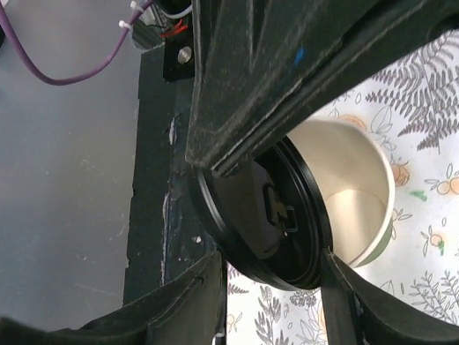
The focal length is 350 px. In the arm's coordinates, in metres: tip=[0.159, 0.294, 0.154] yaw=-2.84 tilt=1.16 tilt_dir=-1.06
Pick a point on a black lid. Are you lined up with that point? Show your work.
Black lid: pixel (264, 213)
Going straight down, the gripper lands at: (270, 260)
Offset right in the image ~ -0.001 m
Offset up in the image ~ 0.020 m
Image right, in the arm's axes = (cos(yaw), sin(yaw)) = (cos(-2.84), sin(-2.84)) = (-0.955, -0.297)
Image up, in the arm's axes = (-sin(yaw), cos(yaw)) = (0.297, -0.955)
Move = offset right * image right + offset up * image up = -0.001 * (-0.955, -0.297) + 0.020 * (0.297, -0.955) = (0.007, -0.019) m
Goal = tip + move = (0.159, 0.294) + (0.007, -0.019) = (0.166, 0.275) m
Distance to move = sqrt(0.007**2 + (-0.019)**2) = 0.02025 m
Lined up (within 0.02 m)? 0.02025 >= 0.02, so no
